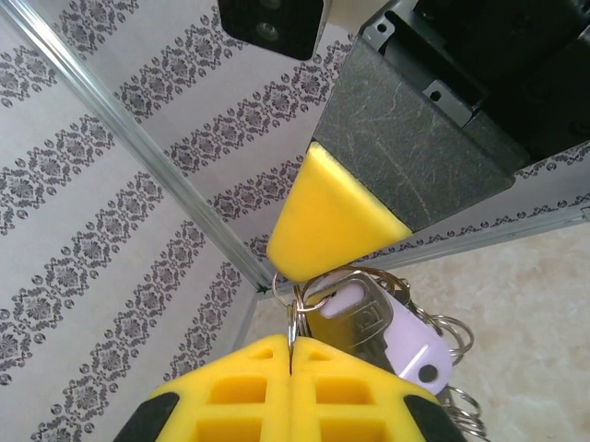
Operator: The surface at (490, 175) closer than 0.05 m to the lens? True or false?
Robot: False
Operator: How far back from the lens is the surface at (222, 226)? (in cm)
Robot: About 81.7 cm
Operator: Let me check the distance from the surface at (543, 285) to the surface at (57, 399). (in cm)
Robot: About 67.3 cm
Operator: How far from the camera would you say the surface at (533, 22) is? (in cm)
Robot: About 8.5 cm
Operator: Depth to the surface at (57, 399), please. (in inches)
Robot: About 19.4 in
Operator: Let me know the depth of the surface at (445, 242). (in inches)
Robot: About 26.8 in
